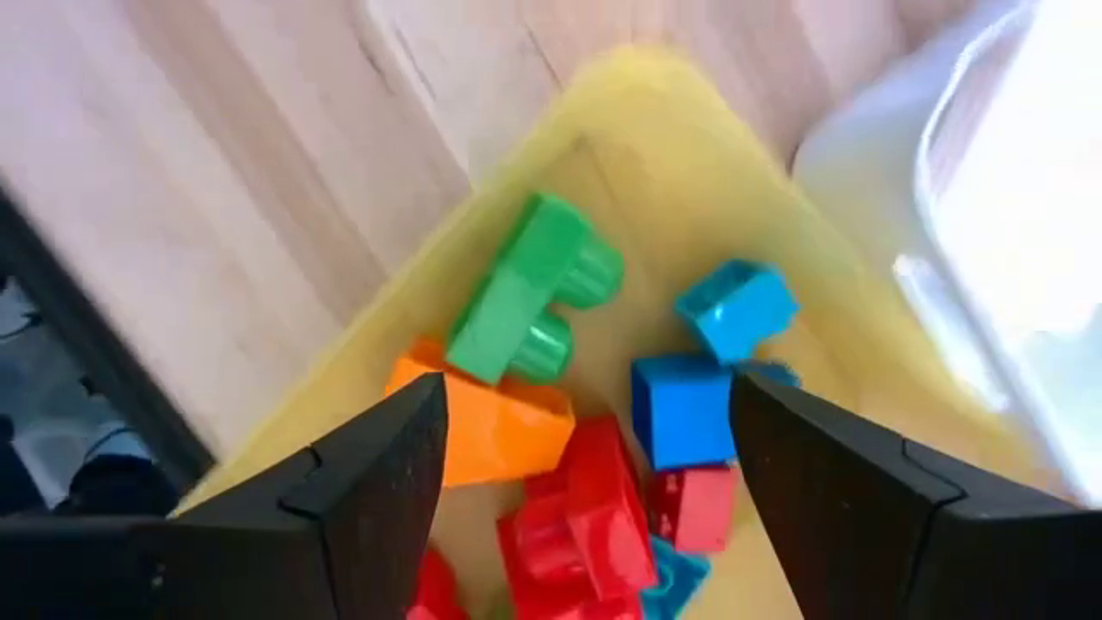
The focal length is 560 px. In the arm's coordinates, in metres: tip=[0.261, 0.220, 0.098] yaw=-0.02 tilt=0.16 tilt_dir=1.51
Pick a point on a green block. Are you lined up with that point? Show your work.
Green block: pixel (536, 295)
Going straight down, the gripper lands at: (578, 310)
Error right in the image ~ -0.014 m
Error up in the image ~ 0.008 m
Image right, in the arm's axes = (cos(yaw), sin(yaw)) = (cos(-0.02), sin(-0.02)) = (1.000, -0.020)
Image up, in the arm's axes = (-sin(yaw), cos(yaw)) = (0.020, 1.000)
Move = error right * image right + error up * image up = -0.014 * (1.000, -0.020) + 0.008 * (0.020, 1.000) = (-0.014, 0.008) m
New position = tip + move = (0.261, 0.220) + (-0.014, 0.008) = (0.247, 0.228) m
Length of the move = sqrt((-0.014)**2 + 0.008**2) = 0.016 m
Lined up (within 0.02 m)? 0.016 < 0.02, so yes
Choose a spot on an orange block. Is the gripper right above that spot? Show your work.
Orange block: pixel (491, 422)
Going straight down, the gripper lands at: (578, 310)
Error right in the image ~ -0.029 m
Error up in the image ~ -0.035 m
Image right, in the arm's axes = (cos(yaw), sin(yaw)) = (cos(-0.02), sin(-0.02)) = (1.000, -0.020)
Image up, in the arm's axes = (-sin(yaw), cos(yaw)) = (0.020, 1.000)
Move = error right * image right + error up * image up = -0.029 * (1.000, -0.020) + (-0.035) * (0.020, 1.000) = (-0.030, -0.034) m
New position = tip + move = (0.261, 0.220) + (-0.030, -0.034) = (0.231, 0.186) m
Length of the move = sqrt((-0.030)**2 + (-0.034)**2) = 0.045 m
Lined up (within 0.02 m)? 0.045 >= 0.02, so no
